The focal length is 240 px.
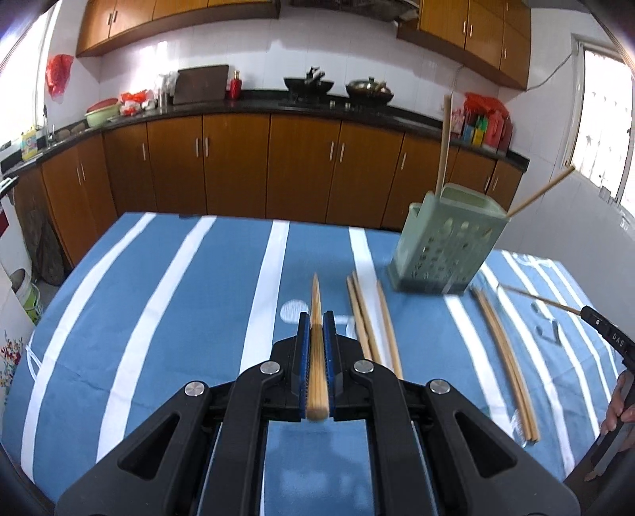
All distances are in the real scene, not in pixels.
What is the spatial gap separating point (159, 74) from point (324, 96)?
123.2 centimetres

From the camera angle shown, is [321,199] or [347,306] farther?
[321,199]

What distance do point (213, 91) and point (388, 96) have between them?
1.19 m

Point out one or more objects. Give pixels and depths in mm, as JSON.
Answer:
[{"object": "soft blue-and-white striped cloth", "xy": [199, 298], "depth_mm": 261}, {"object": "perforated holder", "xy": [449, 246], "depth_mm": 269}]

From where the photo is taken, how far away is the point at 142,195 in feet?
4.12

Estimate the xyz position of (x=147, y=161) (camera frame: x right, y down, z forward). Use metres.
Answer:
(-1.018, -0.576, 1.129)

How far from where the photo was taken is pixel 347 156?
1276mm

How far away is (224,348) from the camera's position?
0.22 m

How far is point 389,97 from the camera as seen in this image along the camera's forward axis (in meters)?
1.24

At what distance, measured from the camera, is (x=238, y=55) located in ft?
4.03

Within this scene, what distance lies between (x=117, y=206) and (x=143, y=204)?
254 millimetres

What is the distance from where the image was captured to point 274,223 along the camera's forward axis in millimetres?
405

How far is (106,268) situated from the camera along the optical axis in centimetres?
26.1

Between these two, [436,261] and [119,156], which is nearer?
[436,261]

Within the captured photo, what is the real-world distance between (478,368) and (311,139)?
1.26m

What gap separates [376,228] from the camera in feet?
5.27

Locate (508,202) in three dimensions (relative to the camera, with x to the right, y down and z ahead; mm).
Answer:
(1557, -449, 1510)

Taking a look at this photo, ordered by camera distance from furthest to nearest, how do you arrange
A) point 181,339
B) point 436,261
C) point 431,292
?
point 431,292
point 436,261
point 181,339
